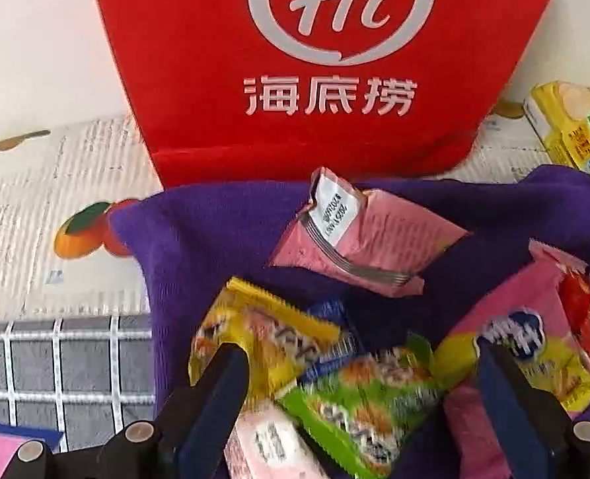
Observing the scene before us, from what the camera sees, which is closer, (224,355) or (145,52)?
(224,355)

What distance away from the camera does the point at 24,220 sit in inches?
10.90

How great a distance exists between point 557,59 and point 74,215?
0.47 meters

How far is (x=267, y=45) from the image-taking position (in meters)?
0.18

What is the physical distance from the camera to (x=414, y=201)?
0.25 m

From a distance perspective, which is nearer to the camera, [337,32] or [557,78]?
[337,32]

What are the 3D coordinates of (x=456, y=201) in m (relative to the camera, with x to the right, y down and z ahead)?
(0.106, -0.025, 0.253)

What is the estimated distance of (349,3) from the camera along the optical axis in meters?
0.16

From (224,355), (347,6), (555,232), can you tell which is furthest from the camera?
(555,232)

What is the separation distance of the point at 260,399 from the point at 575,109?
0.34 meters

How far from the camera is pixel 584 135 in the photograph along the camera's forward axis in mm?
277

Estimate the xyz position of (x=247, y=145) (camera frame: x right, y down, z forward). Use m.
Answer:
(-0.030, -0.058, 0.246)

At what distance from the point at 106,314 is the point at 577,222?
0.34m

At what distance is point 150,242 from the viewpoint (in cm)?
22.9

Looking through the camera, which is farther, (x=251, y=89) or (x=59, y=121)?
(x=59, y=121)

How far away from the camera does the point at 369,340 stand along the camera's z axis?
228mm

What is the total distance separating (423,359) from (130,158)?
0.861 feet

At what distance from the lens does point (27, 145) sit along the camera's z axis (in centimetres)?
31.4

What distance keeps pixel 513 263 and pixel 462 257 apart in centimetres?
3.9

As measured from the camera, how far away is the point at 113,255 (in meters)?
0.26

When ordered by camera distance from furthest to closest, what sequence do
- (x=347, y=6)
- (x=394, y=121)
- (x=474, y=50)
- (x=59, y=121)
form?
(x=59, y=121)
(x=394, y=121)
(x=474, y=50)
(x=347, y=6)

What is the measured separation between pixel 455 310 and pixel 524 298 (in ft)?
0.18

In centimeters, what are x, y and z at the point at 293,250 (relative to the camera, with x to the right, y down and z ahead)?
(-0.1, 0.6, 23.4)
